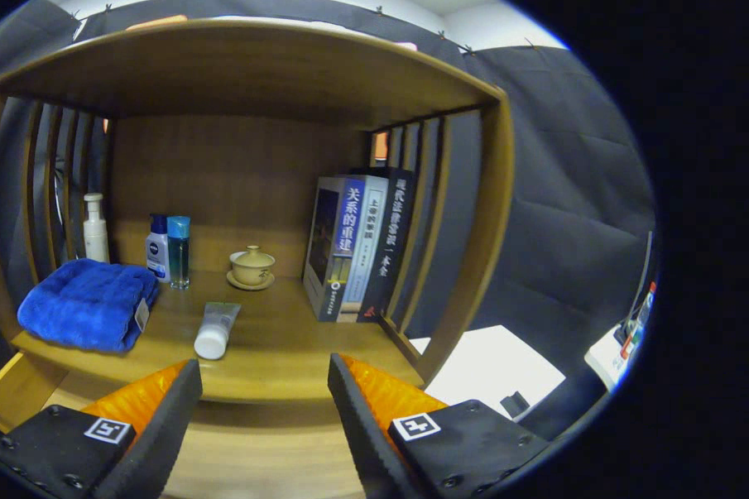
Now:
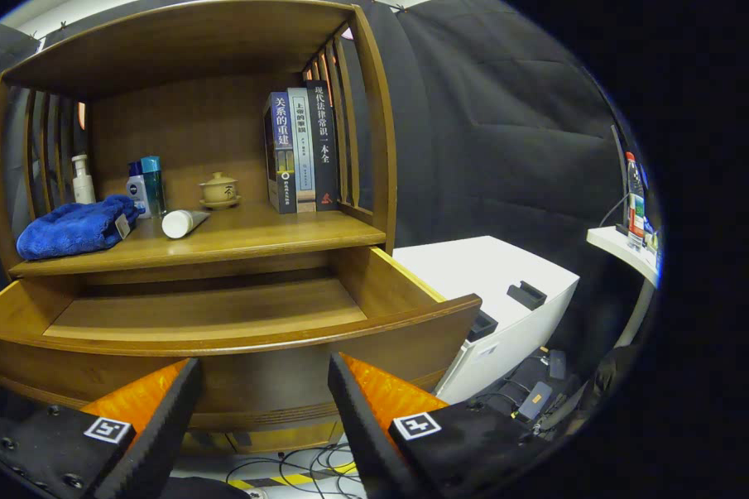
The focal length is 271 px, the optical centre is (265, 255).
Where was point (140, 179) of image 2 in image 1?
[163, 239]
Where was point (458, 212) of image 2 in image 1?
hidden
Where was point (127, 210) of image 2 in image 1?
[148, 291]
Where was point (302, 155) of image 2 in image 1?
[360, 266]
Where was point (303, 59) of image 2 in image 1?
[381, 121]
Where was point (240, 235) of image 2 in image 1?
[277, 368]
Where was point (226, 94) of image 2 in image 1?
[280, 145]
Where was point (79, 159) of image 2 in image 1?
[92, 199]
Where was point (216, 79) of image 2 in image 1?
[272, 122]
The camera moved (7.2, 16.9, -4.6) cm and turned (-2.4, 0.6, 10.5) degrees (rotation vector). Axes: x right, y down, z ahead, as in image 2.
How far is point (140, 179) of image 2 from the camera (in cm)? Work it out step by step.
Same point in image 1: (163, 239)
Lens distortion: too large to triangulate
Estimated depth ≈ 51.8 cm
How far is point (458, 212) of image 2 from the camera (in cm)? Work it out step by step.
Same point in image 1: hidden, so can't triangulate
Estimated depth ≈ 97.0 cm
